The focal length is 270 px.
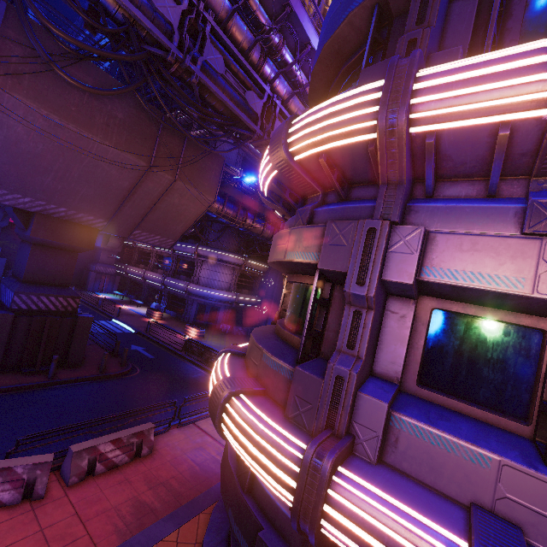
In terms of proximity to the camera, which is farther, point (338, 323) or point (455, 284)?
point (338, 323)

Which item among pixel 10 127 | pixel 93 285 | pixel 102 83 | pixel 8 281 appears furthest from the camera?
pixel 93 285

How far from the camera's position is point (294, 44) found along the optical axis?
13664 mm

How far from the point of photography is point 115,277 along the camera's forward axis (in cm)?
4106

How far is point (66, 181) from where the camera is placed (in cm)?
1224

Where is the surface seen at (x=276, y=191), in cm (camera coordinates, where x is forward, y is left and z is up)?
(615, -7, 185)

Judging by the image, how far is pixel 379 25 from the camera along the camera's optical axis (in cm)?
500

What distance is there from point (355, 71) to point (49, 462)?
11.9 metres

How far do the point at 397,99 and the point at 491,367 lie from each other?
3.51 m

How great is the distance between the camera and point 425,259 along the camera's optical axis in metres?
3.51

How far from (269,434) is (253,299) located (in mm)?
32535

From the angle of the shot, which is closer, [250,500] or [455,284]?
[455,284]

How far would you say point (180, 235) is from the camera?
709 inches

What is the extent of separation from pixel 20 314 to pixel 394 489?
1647 centimetres

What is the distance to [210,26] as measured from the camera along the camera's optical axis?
35.9ft

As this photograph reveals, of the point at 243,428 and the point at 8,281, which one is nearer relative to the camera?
the point at 243,428

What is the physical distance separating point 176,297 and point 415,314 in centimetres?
3444

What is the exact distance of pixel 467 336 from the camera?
12.2 feet

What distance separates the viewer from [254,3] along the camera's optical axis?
11.5 metres

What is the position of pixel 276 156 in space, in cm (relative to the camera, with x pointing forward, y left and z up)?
(479, -5, 204)

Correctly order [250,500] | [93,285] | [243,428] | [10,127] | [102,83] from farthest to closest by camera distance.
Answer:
[93,285] → [102,83] → [10,127] → [250,500] → [243,428]

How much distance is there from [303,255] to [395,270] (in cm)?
154

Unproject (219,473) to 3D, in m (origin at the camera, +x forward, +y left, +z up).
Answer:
(9.19, 1.82, -6.73)
